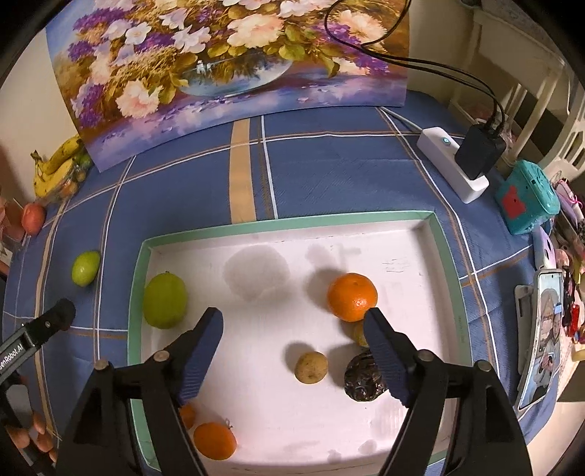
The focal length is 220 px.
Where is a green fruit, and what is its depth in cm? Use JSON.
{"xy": [165, 293], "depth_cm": 16.3}
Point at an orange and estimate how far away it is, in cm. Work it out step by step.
Location: (352, 293)
Opposite edges: (334, 314), (369, 279)
Apparent span = √((369 − 334)² + (314 − 279)²) = 49 px
Actual span ≈ 3.7 cm
Distance from the camera = focal length × actual span / apparent span = 220 × 3.7 / 49 = 16.6 cm
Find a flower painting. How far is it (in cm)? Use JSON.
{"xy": [151, 96], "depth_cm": 23.1}
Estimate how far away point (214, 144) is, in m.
0.279
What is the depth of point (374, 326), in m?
0.091
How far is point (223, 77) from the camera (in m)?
0.239
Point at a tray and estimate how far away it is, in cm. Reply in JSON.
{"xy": [267, 275], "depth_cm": 19.8}
